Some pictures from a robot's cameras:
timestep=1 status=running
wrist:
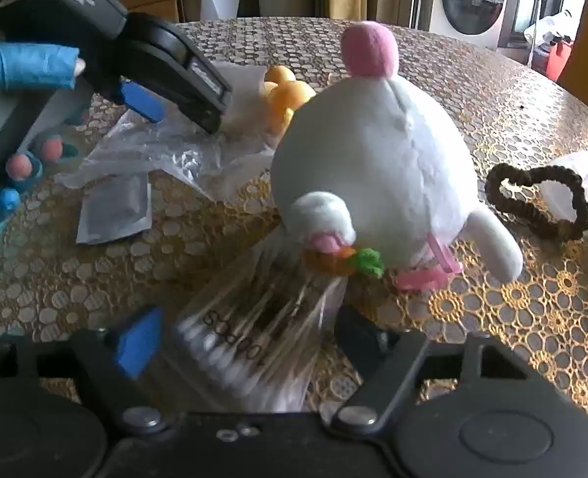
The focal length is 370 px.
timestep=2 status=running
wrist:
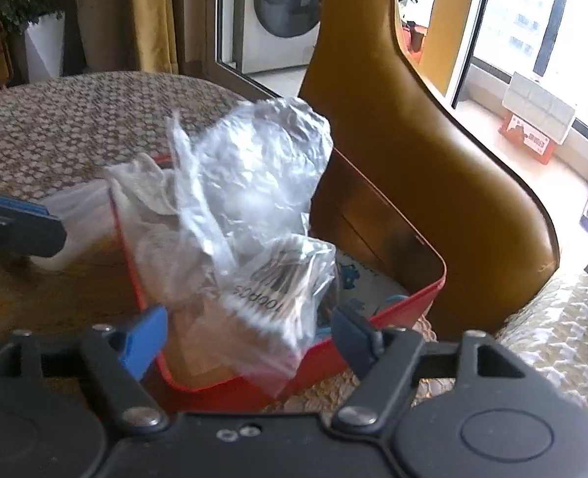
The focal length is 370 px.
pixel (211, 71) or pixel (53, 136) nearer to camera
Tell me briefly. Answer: Pixel (53, 136) is nearer the lens.
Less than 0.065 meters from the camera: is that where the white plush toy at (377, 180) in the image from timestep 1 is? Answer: No
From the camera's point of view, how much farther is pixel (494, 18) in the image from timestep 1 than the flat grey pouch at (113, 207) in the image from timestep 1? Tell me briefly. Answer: Depth difference is 1.285 meters.
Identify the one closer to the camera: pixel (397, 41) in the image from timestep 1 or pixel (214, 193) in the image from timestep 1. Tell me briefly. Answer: Pixel (214, 193) in the image from timestep 1 is nearer.
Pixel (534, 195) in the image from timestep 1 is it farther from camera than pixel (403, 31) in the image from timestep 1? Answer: No
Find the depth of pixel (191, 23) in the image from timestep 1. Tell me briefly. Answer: It's 0.471 meters away.
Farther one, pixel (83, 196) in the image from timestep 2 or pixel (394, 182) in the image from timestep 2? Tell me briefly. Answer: That would be pixel (394, 182) in the image from timestep 2.
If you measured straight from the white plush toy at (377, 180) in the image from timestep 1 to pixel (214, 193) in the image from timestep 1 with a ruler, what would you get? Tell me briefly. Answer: About 0.117 meters apart.
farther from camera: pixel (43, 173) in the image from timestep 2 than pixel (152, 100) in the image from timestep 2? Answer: No
